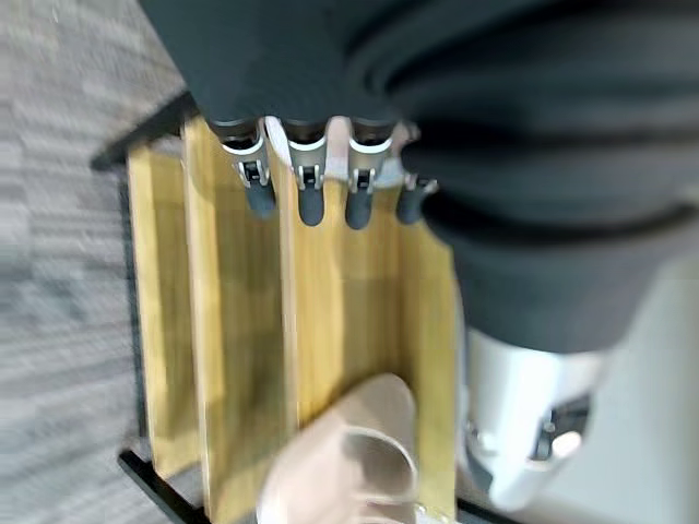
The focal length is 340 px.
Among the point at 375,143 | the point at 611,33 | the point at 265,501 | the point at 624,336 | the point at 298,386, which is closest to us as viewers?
the point at 611,33

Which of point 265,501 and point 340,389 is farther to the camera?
point 340,389

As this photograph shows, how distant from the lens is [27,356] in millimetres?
509

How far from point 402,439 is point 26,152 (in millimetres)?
658

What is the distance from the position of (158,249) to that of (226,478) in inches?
14.34

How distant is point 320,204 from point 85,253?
1.886 ft

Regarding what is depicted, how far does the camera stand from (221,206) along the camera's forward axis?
0.449 metres

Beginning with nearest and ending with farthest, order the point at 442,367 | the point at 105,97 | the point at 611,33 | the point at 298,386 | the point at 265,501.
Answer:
the point at 611,33, the point at 265,501, the point at 298,386, the point at 442,367, the point at 105,97

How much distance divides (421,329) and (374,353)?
79 mm

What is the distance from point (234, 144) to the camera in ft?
0.400

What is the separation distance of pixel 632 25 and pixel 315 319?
332mm

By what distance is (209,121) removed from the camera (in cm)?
9.6

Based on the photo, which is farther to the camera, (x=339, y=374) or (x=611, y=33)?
(x=339, y=374)

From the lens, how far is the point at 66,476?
1.804 feet

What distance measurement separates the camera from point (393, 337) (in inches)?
19.00

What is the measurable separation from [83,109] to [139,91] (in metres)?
0.102

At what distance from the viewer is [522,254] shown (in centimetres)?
5.3

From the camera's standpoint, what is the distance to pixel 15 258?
0.492 m

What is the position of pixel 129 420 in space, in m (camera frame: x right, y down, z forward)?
(-0.419, 0.256, 0.625)

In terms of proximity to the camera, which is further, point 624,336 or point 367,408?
point 367,408

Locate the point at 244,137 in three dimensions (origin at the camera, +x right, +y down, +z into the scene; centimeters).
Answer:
(-3.8, -4.9, 11.6)

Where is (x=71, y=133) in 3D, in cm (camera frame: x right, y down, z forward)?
(-45.3, -23.5, 53.5)

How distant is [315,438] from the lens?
1.038 ft
